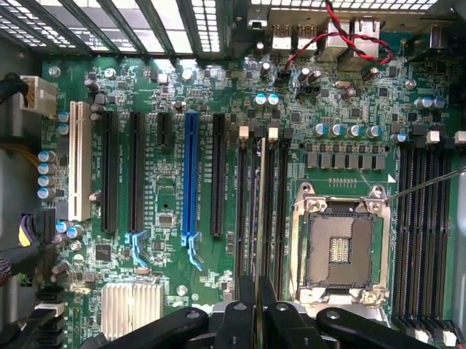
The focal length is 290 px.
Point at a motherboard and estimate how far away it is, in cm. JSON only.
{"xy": [194, 176], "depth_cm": 21.2}
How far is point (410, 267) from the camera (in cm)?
22.2
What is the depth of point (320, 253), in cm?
22.0
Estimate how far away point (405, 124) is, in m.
0.219
